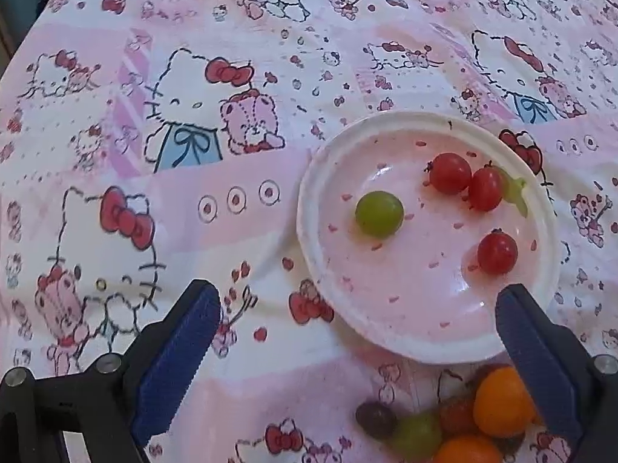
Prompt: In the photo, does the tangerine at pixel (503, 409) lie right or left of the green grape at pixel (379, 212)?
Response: Right

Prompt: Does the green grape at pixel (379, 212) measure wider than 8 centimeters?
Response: No

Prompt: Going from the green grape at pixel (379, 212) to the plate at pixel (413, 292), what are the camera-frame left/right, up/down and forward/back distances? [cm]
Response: 2.4 centimeters to the right, then 5.5 centimeters down, then 0.3 centimeters back

